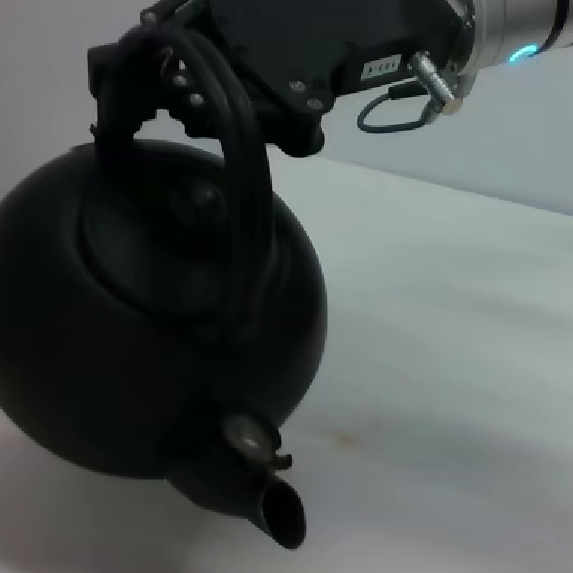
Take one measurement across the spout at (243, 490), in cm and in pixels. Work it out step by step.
Physical span ~ 1.6 cm
Edge pixels: (232, 515), (254, 469)
Span in the image = sqrt((254 - 232)**2 + (515 - 469)**2) = 51 px
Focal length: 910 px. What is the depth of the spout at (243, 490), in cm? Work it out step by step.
Distance = focal length * physical span / span in the image = 910 * 1.6 / 51 = 28.5 cm
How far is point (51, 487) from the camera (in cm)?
36.7
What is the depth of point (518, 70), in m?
0.806
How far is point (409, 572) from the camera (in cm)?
34.7
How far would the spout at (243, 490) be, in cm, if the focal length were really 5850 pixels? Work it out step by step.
Distance = focal length * physical span / span in the image = 5850 * 1.6 / 51 = 183.5 cm
